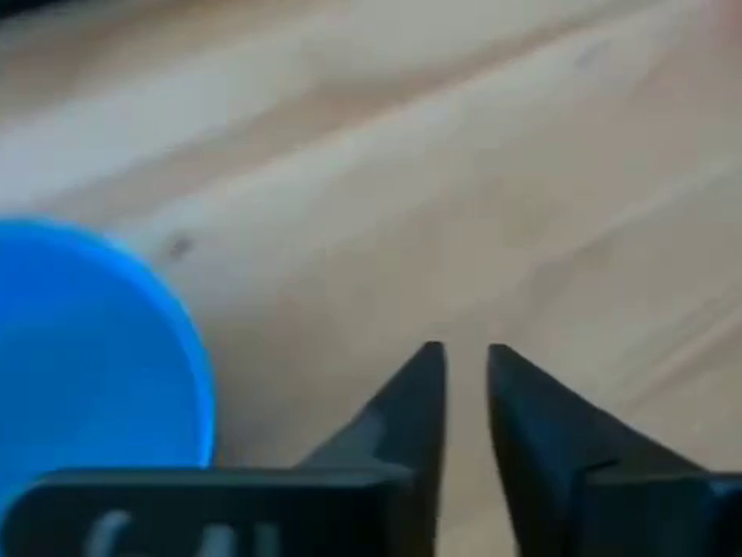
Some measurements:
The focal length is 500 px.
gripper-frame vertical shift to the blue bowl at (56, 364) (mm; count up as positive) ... -34
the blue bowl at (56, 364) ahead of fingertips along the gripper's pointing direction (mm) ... 64
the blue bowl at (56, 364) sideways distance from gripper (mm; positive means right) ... -147
